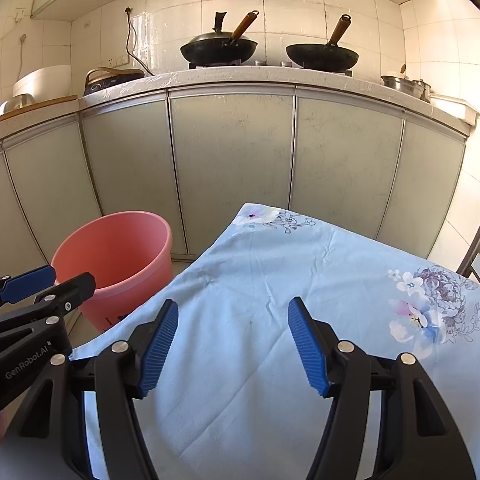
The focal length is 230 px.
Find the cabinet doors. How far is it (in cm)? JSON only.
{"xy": [232, 166], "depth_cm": 71.8}
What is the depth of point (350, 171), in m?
0.669
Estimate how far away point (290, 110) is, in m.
0.584
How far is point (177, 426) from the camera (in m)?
0.143
